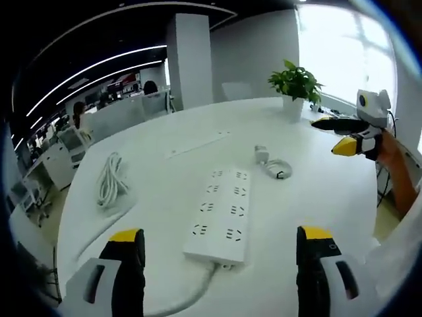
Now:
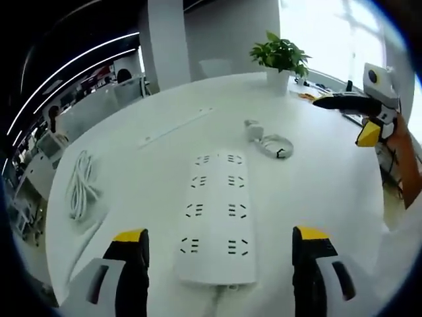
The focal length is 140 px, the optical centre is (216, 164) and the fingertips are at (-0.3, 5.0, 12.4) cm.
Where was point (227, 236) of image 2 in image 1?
[227, 226]
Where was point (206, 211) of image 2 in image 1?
[215, 208]
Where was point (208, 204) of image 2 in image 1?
[217, 204]
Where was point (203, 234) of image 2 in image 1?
[210, 223]
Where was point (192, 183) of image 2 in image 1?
[208, 189]
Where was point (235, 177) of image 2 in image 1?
[239, 188]
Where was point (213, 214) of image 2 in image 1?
[219, 211]
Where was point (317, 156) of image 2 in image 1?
[313, 179]
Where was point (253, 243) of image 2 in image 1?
[246, 233]
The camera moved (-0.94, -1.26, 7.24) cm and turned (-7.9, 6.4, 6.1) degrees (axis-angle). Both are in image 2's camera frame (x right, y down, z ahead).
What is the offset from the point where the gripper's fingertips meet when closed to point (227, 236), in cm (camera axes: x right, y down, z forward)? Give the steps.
Same point in image 1: (227, 226)
Lens distortion: small
With the camera's turn undone = (227, 226) rotated by (7.9, -6.4, -6.1) degrees = (216, 203)
Disparity in y = 203 − 236 = -33 px
Pixels from centre = 203 − 164 = 39 px
Depth = (focal length × move down − pixels from centre × move ahead) / disparity = (140 × (-1.26) − 39 × 7.24) / (-33) = (-176.4 − 282.36) / (-33) = -458.76 / (-33) = 13.9 cm
Right of the camera ≈ 1.1 cm
Down from the camera ≈ 7.8 cm
Offset = (right, down, depth) − fingertips = (1.1, 7.8, 13.9) − (-0.3, 5.0, 12.4) = (1.4, 2.8, 1.5) cm
Between the fingers? no
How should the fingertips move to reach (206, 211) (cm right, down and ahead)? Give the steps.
Same point in image 1: (215, 208)
Lens distortion: small
With the camera's turn undone = (215, 208) rotated by (7.9, -6.4, -6.1) degrees = (203, 188)
Disparity in y = 188 − 211 = -23 px
Pixels from centre = 188 − 164 = 24 px
Depth = (focal length × move down − pixels from centre × move ahead) / disparity = (140 × (-1.26) − 24 × 7.24) / (-23) = (-176.4 − 173.76) / (-23) = -350.16 / (-23) = 15.2 cm
Right of the camera ≈ -1.1 cm
Down from the camera ≈ 5.3 cm
Offset = (right, down, depth) − fingertips = (-1.1, 5.3, 15.2) − (-0.3, 5.0, 12.4) = (-0.8, 0.3, 2.8) cm
Between the fingers? no
